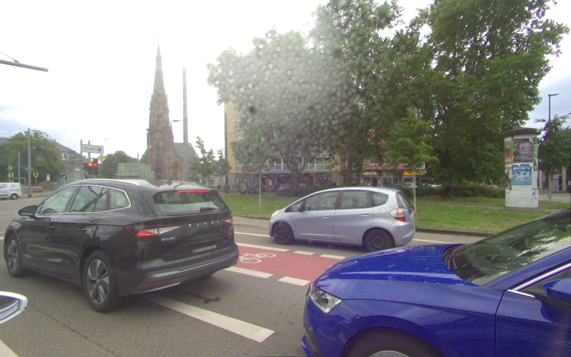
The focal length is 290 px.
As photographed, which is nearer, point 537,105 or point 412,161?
point 412,161

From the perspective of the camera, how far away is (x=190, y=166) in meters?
27.7

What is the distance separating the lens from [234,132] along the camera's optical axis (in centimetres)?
5097

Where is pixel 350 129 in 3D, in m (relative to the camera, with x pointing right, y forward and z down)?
(5.80, 26.36, -4.69)

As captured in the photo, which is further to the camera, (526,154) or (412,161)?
(526,154)

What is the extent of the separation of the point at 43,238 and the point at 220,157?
33594 millimetres

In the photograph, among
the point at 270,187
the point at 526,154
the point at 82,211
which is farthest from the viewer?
the point at 270,187

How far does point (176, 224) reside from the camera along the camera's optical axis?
3.51m

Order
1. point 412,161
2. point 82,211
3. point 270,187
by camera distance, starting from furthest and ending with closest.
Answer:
point 270,187 → point 412,161 → point 82,211

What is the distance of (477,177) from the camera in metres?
23.0

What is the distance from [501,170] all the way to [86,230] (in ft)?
85.4

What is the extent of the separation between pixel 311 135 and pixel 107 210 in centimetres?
2504

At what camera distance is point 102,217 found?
3645 mm

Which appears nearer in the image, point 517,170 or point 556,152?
point 517,170

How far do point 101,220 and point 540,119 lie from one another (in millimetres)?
26335

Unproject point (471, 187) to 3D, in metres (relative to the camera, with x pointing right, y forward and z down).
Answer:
(18.75, 29.54, 0.31)

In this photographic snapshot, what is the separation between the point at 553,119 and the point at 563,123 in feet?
1.98

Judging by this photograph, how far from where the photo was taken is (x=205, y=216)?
12.8 ft

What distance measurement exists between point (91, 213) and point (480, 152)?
26011 mm

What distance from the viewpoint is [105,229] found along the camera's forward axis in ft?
11.2

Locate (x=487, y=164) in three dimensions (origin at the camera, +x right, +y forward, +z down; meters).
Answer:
(15.15, 21.88, -1.38)

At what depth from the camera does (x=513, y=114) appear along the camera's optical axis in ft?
73.3

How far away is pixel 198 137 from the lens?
28.5 meters
